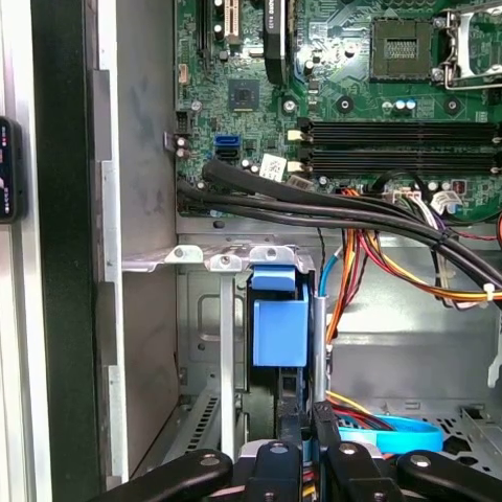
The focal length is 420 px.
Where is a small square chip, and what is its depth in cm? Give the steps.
Location: (244, 91)
Endpoints: (243, 80), (243, 111)
Size in the image = 111 − 80 = 31 px
Real size ≈ 2.2 cm
Distance from the camera = focal length × real size ÷ size in the image = 420 × 2.2 ÷ 31 = 29.8 cm
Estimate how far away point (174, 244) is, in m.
0.31
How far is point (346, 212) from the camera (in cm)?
23.0
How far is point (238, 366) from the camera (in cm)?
16.8
